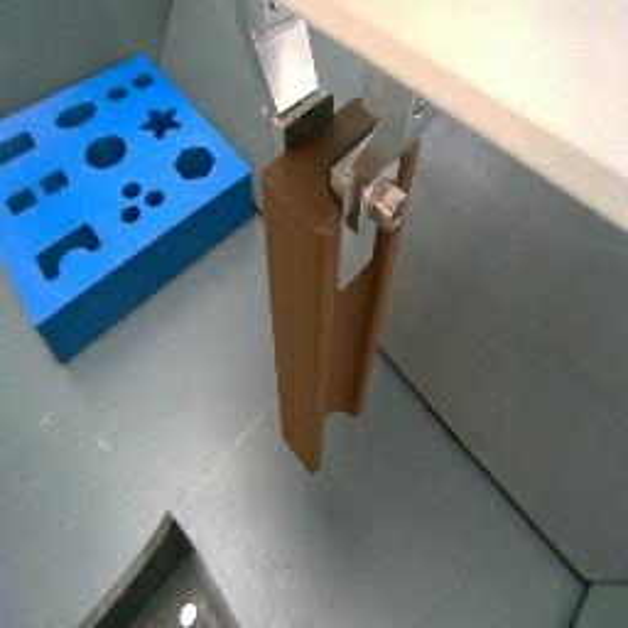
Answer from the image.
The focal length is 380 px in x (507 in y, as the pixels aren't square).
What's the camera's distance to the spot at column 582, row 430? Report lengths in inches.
11.2 inches
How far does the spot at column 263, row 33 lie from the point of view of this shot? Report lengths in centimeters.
11.3 centimeters
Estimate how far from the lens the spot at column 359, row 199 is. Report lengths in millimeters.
116 millimeters
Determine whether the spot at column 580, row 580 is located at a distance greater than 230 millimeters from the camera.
Yep
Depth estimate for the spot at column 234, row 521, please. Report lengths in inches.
11.9 inches
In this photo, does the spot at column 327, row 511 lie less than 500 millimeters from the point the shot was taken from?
Yep
